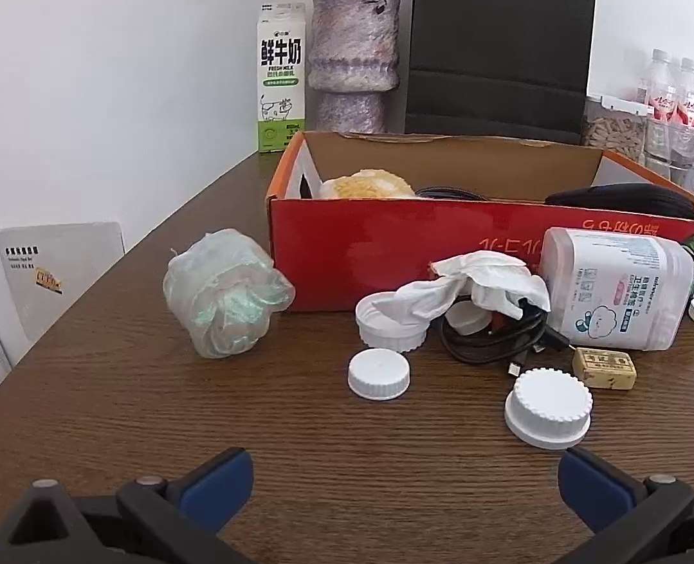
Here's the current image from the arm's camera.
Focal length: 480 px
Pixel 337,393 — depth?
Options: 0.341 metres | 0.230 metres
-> 0.230 metres
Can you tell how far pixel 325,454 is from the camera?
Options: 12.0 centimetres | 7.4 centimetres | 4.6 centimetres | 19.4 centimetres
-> 19.4 centimetres
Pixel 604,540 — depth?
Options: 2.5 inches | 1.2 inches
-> 2.5 inches
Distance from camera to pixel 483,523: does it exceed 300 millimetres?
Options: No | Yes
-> No
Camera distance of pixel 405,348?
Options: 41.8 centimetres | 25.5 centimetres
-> 25.5 centimetres
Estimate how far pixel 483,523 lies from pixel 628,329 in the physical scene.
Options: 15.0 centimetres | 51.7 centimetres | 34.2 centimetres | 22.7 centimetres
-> 15.0 centimetres
